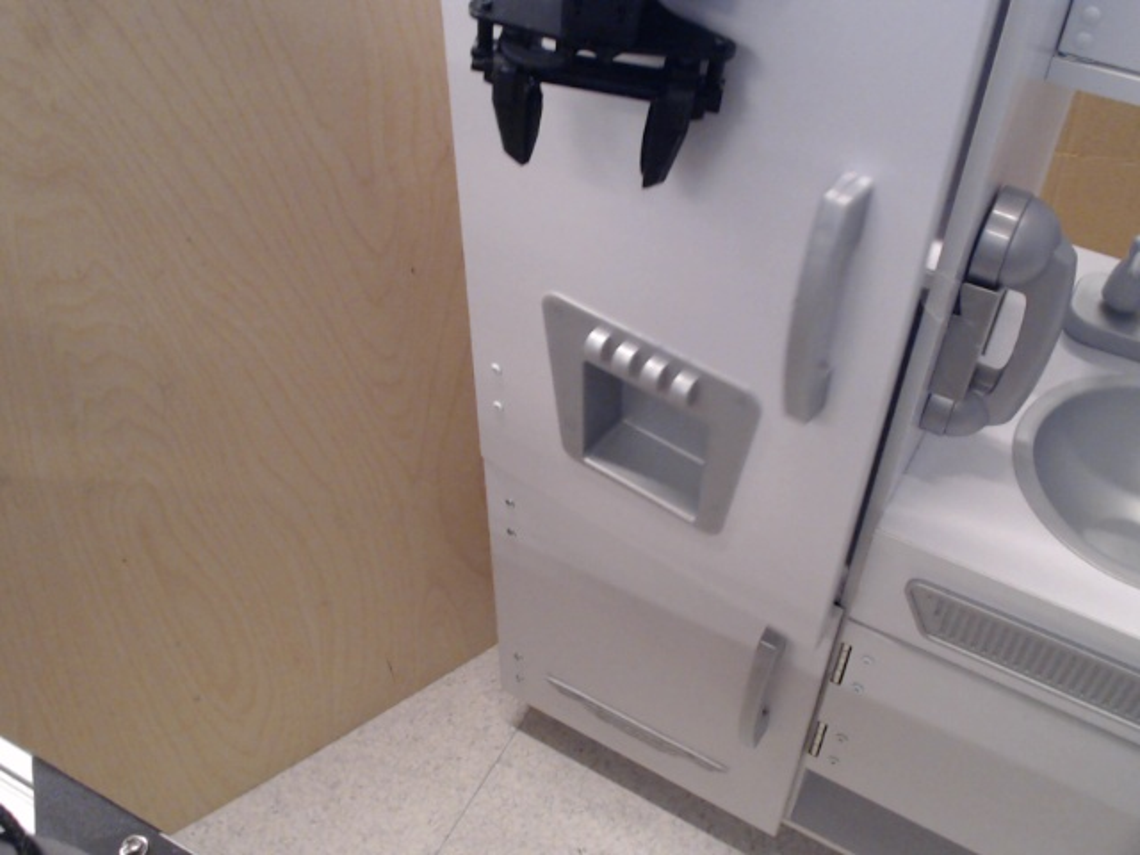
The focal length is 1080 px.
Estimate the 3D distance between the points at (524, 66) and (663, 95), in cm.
5.6
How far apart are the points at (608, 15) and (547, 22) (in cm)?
2.8
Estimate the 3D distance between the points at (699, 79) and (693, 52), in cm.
2.0
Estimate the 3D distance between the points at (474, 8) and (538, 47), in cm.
3.1
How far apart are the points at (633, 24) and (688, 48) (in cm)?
2.5
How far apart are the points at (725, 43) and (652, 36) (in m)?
0.028
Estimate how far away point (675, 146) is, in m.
0.438
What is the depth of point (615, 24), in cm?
39.9
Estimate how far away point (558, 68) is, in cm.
42.8
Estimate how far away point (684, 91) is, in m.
0.418
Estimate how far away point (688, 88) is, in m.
0.419
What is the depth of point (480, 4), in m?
0.416
